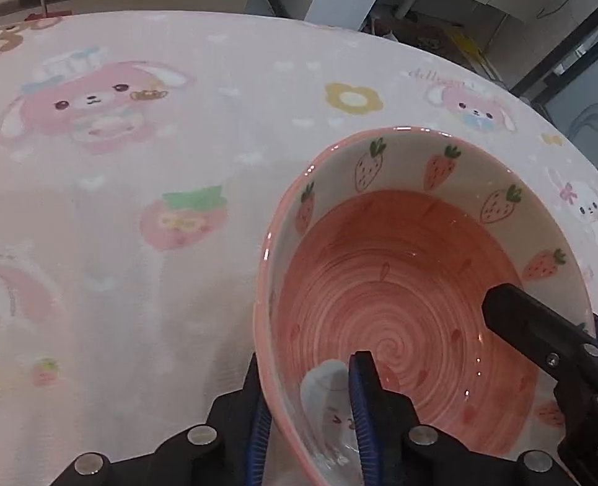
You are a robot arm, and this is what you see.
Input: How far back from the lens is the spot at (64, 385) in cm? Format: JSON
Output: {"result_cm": 10.5}
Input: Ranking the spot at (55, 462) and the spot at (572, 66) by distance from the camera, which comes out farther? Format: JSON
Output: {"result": "spot at (572, 66)"}
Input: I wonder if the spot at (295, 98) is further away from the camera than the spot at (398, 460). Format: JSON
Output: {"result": true}
